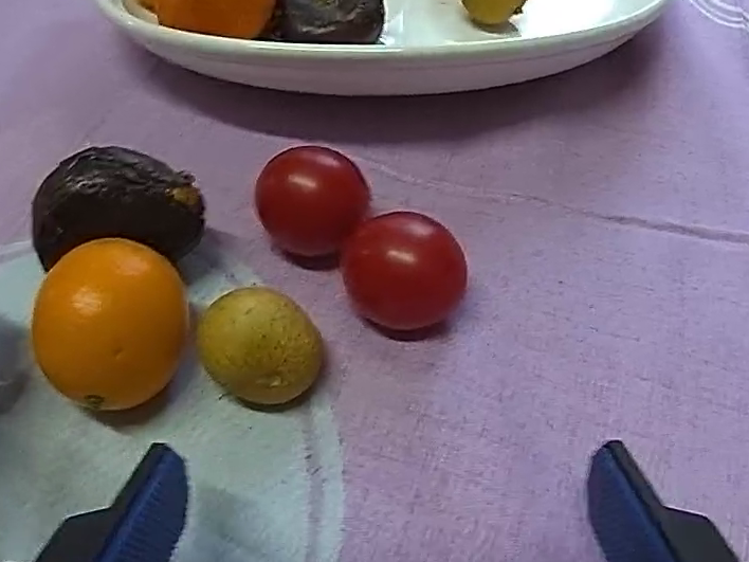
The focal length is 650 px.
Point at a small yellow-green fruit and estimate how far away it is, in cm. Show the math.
Location: (260, 344)
Edges: (215, 299), (304, 395)
Apparent size = √((304 - 215)² + (395 - 299)²) = 131 px
True size ≈ 2.9 cm
Distance from the camera = focal length × true size / apparent size = 650 × 2.9 / 131 = 14.4 cm
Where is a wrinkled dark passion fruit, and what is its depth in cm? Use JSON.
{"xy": [119, 202], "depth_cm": 14.5}
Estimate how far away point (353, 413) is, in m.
0.145
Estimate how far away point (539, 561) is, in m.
0.121
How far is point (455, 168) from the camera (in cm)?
19.7
